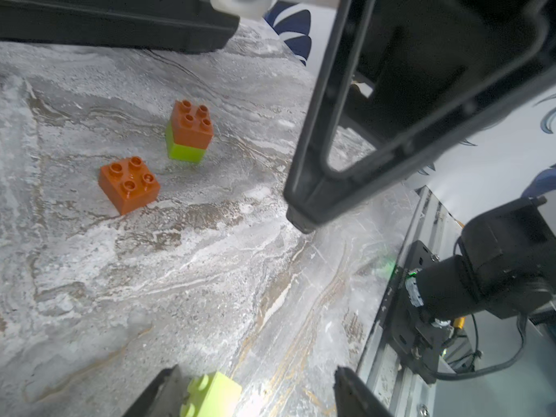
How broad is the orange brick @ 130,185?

roughly 0.034 meters

